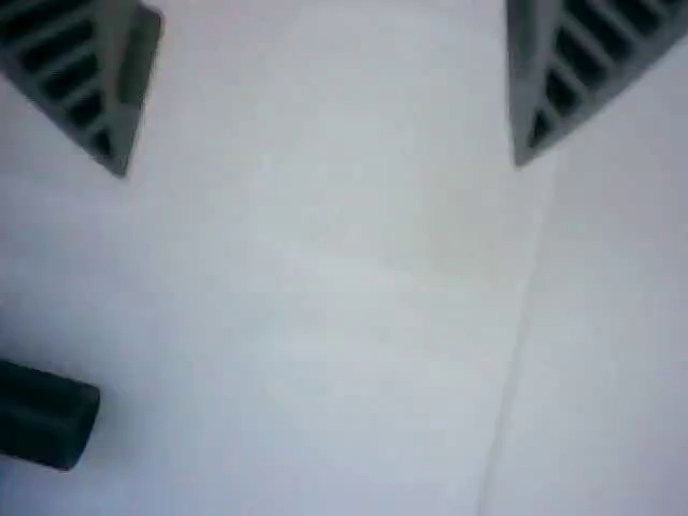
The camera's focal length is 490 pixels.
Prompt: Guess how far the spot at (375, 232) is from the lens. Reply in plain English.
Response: I'd say 21.3 cm.

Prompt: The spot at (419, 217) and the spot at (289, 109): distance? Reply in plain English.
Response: It's about 7.7 cm.

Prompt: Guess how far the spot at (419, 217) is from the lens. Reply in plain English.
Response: The spot at (419, 217) sits about 21.6 cm away.

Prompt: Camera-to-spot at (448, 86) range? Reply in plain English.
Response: Somewhere near 23.1 cm.

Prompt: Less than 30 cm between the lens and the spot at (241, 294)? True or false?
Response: true

